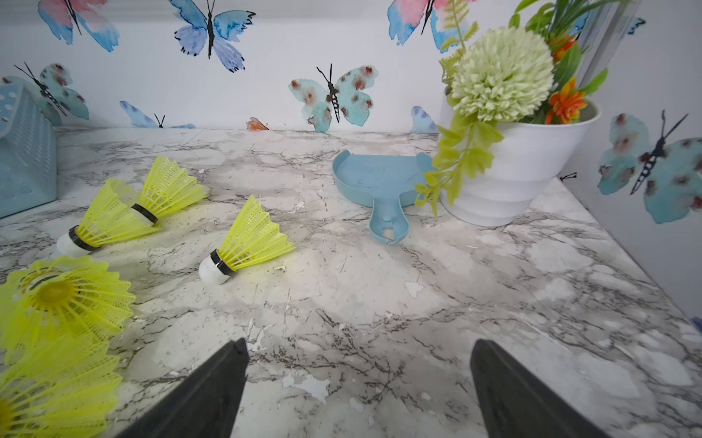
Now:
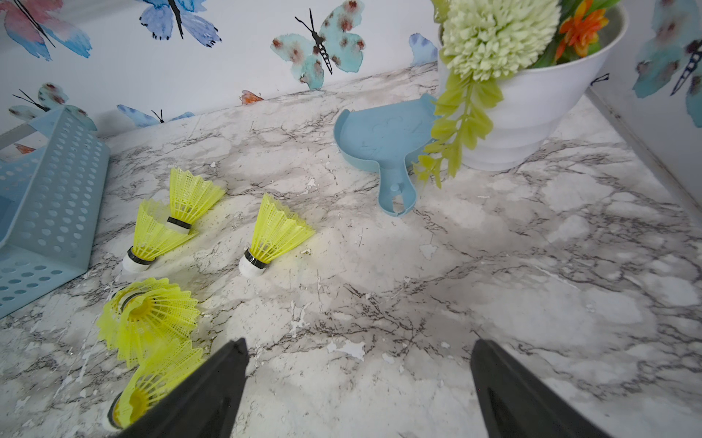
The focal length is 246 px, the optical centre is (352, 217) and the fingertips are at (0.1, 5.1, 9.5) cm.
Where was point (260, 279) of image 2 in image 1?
[219, 288]
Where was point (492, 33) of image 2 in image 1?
[499, 78]
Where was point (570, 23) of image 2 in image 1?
[558, 97]
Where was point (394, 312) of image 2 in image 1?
[370, 349]
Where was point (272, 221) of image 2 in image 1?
[253, 221]
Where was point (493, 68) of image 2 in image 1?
[496, 110]
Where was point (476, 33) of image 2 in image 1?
[485, 77]
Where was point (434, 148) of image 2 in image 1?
[435, 173]
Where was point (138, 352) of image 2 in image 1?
[28, 347]
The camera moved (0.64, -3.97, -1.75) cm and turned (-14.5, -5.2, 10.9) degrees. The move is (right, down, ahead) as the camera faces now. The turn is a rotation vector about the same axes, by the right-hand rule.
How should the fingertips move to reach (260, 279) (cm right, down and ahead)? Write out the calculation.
Match in image 1: (219, 288)
Lens distortion: small
Corrected for the turn = (219, 288) rotated by (14.5, 5.2, -10.9) degrees = (261, 242)
Shift in y = 242 - 279 = -37 px
Pixels from centre = 242 - 217 = 25 px
Depth = (focal length · move down - pixels from centre · move ahead) / shift = (246 · (-3.97) - 25 · (-1.75)) / (-37) = (-976.62 - (-43.75)) / (-37) = -932.87 / (-37) = 25.2 cm
Right of the camera ≈ -9.5 cm
Down from the camera ≈ 5.9 cm
From the fingertips = (right, down, depth) - fingertips = (-9.5, 5.9, 25.2) - (0.1, 5.1, 9.5) = (-9.6, 0.8, 15.7) cm
Would closing now pinch that exact spot? no
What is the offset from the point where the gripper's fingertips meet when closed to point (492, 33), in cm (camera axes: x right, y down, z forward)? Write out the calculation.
Match in image 1: (499, 78)
Lens distortion: small
Corrected for the turn = (499, 78) rotated by (14.5, 5.2, -10.9) degrees = (526, -74)
Shift in y = -74 - 33 = -107 px
Pixels from centre = -74 - 217 = -291 px
Depth = (focal length · move down - pixels from centre · move ahead) / shift = (246 · (-3.97) - (-291) · (-1.75)) / (-107) = (-976.62 - 509.25) / (-107) = -1485.87 / (-107) = 13.9 cm
Right of the camera ≈ 7.9 cm
Down from the camera ≈ -9.7 cm
From the fingertips = (right, down, depth) - fingertips = (7.9, -9.7, 13.9) - (0.1, 5.1, 9.5) = (7.8, -14.8, 4.4) cm
Would closing now pinch that exact spot? no
